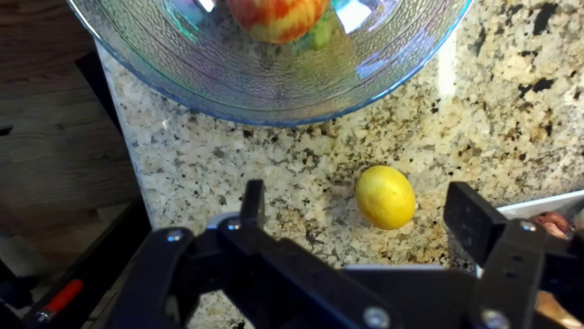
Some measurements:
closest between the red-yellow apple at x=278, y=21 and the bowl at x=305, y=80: the red-yellow apple
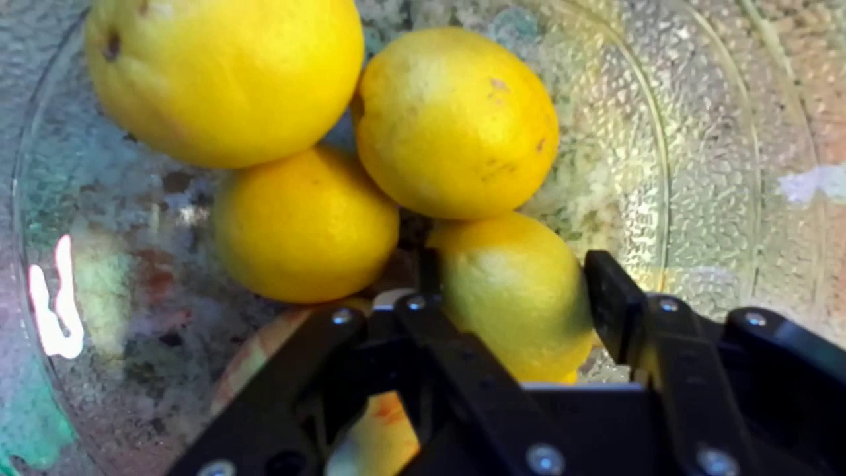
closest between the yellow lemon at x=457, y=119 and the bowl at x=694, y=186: the yellow lemon
